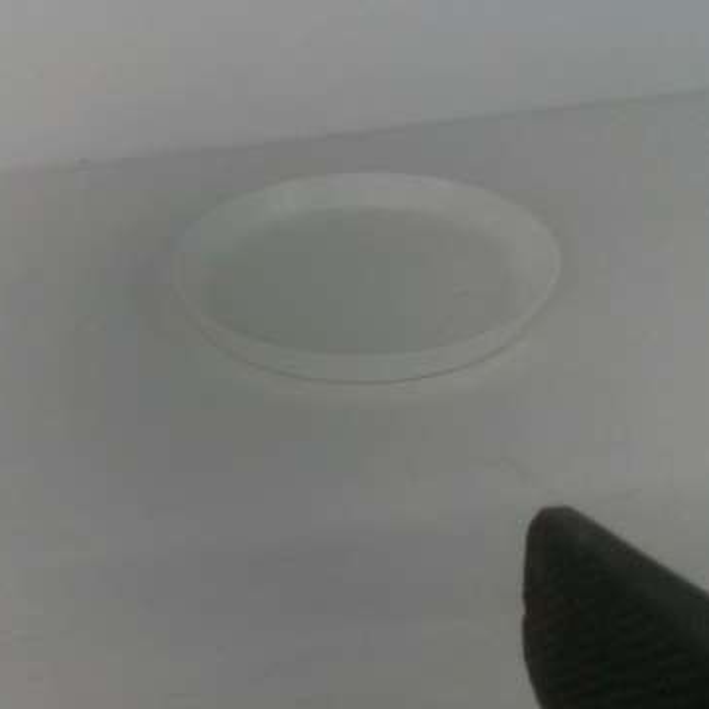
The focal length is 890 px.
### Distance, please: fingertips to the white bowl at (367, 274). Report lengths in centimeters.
34.7

